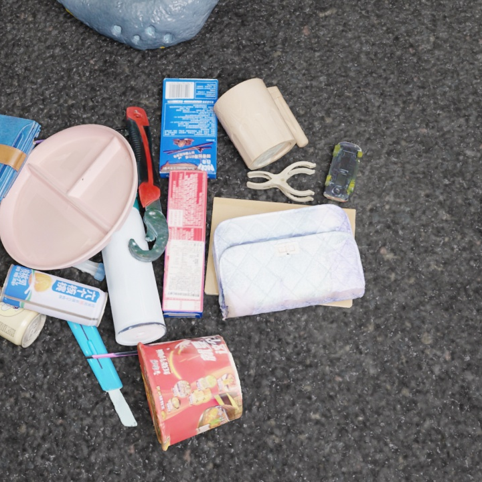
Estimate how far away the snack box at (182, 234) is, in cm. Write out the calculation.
Edges: (188, 170), (181, 317)
Real span across the line of sight ≈ 20.9 cm
Span in pixels = sqrt((188 - 181)^2 + (317 - 170)^2) = 147 px
Focal length ≈ 610 px
Distance from the camera = focal length * real span / span in pixels = 610 * 20.9 / 147 = 86.7 cm
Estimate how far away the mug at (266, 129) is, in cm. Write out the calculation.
Edges: (236, 84), (280, 158)
Real span across the line of sight ≈ 12.6 cm
Span in pixels = sqrt((280 - 236)^2 + (158 - 84)^2) = 86 px
Distance from the camera = focal length * real span / span in pixels = 610 * 12.6 / 86 = 89.4 cm
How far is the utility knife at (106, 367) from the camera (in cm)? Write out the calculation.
Edges: (80, 324), (133, 426)
Real span across the line of sight ≈ 15.9 cm
Span in pixels = sqrt((133 - 80)^2 + (426 - 324)^2) = 115 px
Distance from the camera = focal length * real span / span in pixels = 610 * 15.9 / 115 = 84.3 cm
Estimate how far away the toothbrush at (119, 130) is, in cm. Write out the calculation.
Edges: (34, 140), (129, 132)
Real span across the line of sight ≈ 14.7 cm
Span in pixels = sqrt((129 - 34)^2 + (140 - 132)^2) = 95 px
Distance from the camera = focal length * real span / span in pixels = 610 * 14.7 / 95 = 94.4 cm
